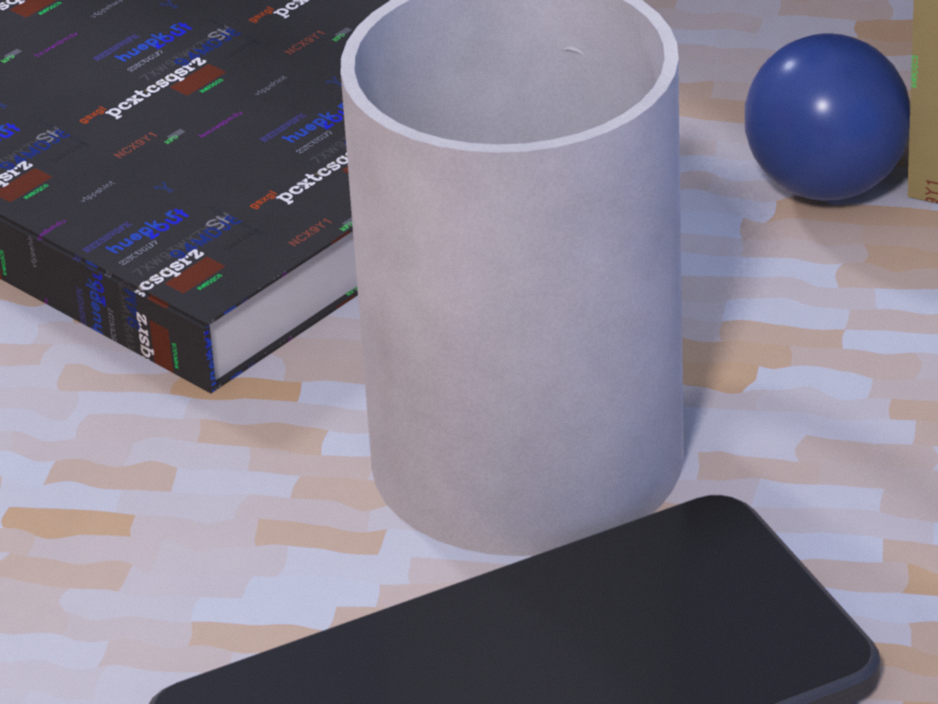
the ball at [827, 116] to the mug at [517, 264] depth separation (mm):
129
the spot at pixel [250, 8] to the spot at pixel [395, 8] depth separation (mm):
176
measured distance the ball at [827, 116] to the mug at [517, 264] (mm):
157
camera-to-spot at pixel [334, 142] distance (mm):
965
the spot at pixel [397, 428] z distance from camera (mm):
858
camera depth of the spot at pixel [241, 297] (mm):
913
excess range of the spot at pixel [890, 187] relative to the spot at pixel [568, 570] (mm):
130
